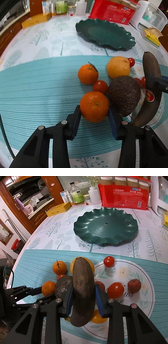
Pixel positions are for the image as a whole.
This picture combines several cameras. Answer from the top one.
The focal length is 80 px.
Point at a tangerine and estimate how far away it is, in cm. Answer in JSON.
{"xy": [94, 106], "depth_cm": 10.1}
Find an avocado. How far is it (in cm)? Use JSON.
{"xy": [124, 95], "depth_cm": 11.3}
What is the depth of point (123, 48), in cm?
24.4
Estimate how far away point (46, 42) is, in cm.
19.8
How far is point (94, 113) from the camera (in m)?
0.099
